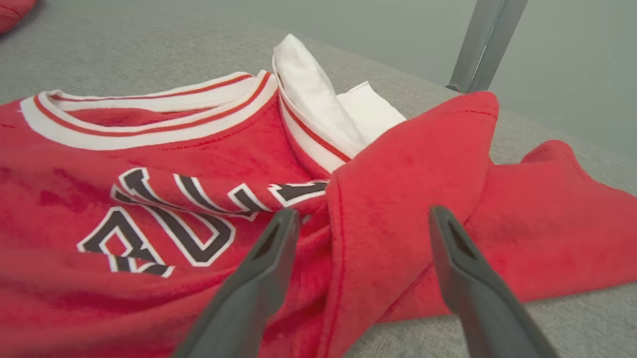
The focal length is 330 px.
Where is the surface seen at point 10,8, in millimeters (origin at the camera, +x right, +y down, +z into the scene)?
(-286, -159, 320)

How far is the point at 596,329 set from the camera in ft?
0.442

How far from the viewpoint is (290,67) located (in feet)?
0.669

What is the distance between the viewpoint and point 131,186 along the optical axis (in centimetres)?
15.0

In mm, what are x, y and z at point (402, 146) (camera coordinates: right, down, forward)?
(38, -15, 147)

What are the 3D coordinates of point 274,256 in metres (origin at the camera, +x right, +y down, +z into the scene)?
(-0.011, 0.020, 0.085)

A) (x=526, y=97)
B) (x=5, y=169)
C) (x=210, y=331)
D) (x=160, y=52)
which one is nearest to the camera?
(x=210, y=331)

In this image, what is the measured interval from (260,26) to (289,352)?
36.8 cm

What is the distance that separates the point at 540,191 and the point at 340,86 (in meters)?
0.181

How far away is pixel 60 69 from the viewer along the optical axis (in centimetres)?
27.3

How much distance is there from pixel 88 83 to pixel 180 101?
0.086 metres

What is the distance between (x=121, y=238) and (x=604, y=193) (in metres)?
0.262

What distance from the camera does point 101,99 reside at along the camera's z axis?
0.238 metres

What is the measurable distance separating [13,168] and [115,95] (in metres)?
0.098

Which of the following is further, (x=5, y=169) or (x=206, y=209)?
(x=5, y=169)

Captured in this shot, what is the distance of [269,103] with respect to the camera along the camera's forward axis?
233 millimetres

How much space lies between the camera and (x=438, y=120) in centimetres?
15.9

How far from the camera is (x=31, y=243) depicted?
0.155m

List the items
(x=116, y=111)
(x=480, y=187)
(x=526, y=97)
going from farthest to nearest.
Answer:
(x=526, y=97), (x=116, y=111), (x=480, y=187)

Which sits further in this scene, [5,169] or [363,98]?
[363,98]

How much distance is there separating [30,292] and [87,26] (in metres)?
0.310

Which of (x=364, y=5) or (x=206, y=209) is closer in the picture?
(x=206, y=209)

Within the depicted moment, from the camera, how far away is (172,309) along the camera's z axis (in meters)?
0.116
